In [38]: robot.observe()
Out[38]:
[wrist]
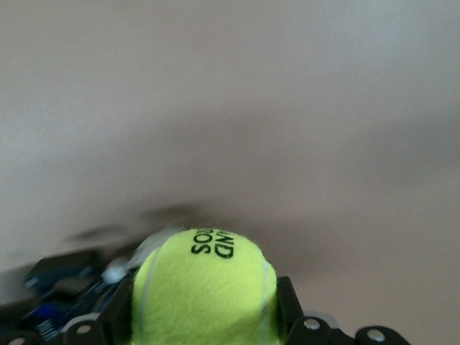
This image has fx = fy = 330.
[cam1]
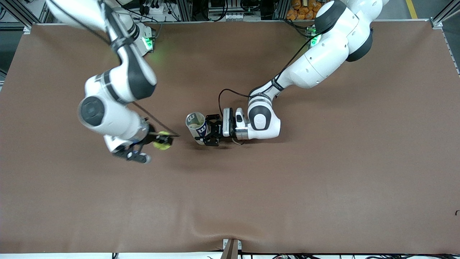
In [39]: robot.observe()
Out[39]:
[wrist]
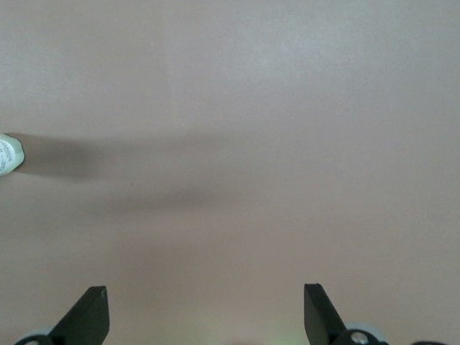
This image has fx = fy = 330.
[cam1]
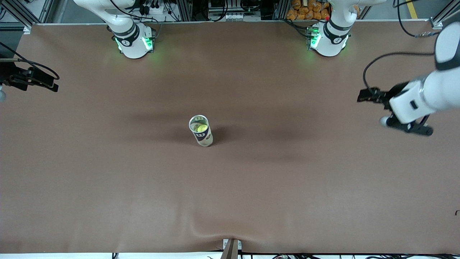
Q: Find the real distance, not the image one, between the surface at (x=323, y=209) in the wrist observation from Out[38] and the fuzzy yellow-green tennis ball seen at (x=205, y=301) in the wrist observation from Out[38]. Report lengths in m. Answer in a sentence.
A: Measured point to point, the surface at (x=323, y=209) in the wrist observation from Out[38] and the fuzzy yellow-green tennis ball seen at (x=205, y=301) in the wrist observation from Out[38] are 0.26m apart.
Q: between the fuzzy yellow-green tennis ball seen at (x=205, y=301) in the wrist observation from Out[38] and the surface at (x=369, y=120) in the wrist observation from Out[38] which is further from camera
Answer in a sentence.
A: Checking the fuzzy yellow-green tennis ball seen at (x=205, y=301) in the wrist observation from Out[38] against the surface at (x=369, y=120) in the wrist observation from Out[38], the farther from the camera turns out to be the surface at (x=369, y=120) in the wrist observation from Out[38].
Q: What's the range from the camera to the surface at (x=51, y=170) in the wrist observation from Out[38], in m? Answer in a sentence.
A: Relative to the camera, the surface at (x=51, y=170) in the wrist observation from Out[38] sits at a depth of 0.38m.
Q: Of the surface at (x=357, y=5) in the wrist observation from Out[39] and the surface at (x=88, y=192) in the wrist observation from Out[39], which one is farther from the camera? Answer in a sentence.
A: Measured from the camera, the farther of the surface at (x=88, y=192) in the wrist observation from Out[39] and the surface at (x=357, y=5) in the wrist observation from Out[39] is the surface at (x=88, y=192) in the wrist observation from Out[39].
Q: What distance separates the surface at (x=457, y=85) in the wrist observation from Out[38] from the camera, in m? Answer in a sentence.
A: The z-distance from the camera to the surface at (x=457, y=85) in the wrist observation from Out[38] is 0.31m.
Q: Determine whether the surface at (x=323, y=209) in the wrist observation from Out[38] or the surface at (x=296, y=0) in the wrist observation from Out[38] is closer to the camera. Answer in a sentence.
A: Weighing the surface at (x=323, y=209) in the wrist observation from Out[38] against the surface at (x=296, y=0) in the wrist observation from Out[38] for camera distance, the nearer is the surface at (x=296, y=0) in the wrist observation from Out[38].
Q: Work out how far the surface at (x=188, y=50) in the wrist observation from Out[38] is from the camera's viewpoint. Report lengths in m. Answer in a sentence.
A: The depth of the surface at (x=188, y=50) in the wrist observation from Out[38] is 0.33m.
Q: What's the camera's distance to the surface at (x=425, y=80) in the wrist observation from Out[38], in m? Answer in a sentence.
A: The range from the camera to the surface at (x=425, y=80) in the wrist observation from Out[38] is 0.32m.
